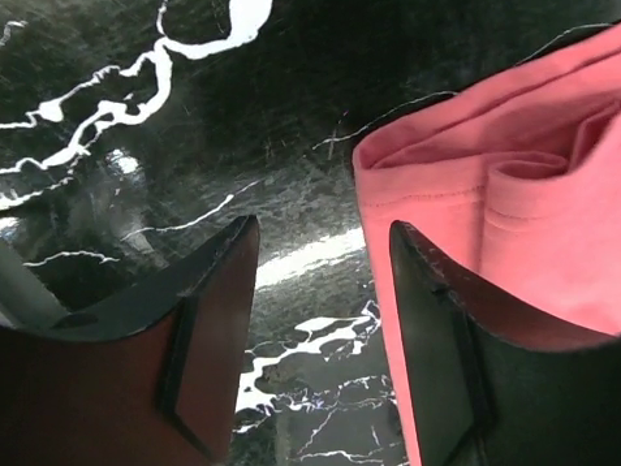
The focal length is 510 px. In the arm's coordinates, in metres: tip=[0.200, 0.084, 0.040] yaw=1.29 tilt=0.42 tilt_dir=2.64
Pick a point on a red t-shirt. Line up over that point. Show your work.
Red t-shirt: pixel (578, 178)
Going straight down, the gripper lands at: (315, 186)
Offset right in the picture ≈ 0.079 m
Offset up in the picture ≈ 0.014 m
Picture right, in the arm's axes = (cos(yaw), sin(yaw)) = (cos(1.29), sin(1.29)) = (0.277, 0.961)
Picture up, in the arm's axes = (-sin(yaw), cos(yaw)) = (-0.961, 0.277)
Move = offset right · picture right + offset up · picture up = 0.079 · (0.277, 0.961) + 0.014 · (-0.961, 0.277) = (0.008, 0.080) m
Target = tip + move = (0.200, 0.084) + (0.008, 0.080) = (0.208, 0.164) m
Length of the move = √(0.008² + 0.080²) = 0.080 m
Lined up before the move (within 0.02 m)? 0.080 ≥ 0.02, so no
